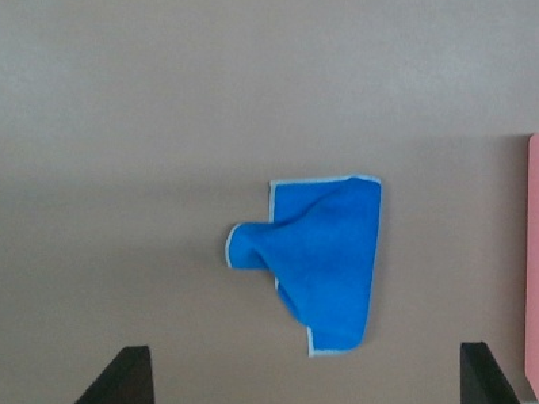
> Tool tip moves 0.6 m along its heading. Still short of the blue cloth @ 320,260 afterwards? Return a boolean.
False
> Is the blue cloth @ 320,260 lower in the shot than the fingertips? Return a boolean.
False
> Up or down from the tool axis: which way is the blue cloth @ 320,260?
Down
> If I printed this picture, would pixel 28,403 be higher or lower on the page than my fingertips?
Lower
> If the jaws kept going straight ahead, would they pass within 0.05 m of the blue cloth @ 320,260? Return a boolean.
False
